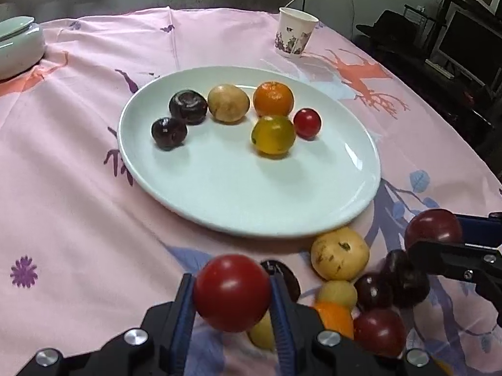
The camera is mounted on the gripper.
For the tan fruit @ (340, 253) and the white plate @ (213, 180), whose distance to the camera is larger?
the white plate
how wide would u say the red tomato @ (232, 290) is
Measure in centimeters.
2.9 cm
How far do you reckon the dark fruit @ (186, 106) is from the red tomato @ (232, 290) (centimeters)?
23.7 cm
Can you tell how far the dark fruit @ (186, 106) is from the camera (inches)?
11.5 in
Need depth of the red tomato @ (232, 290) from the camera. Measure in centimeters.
10.2 cm
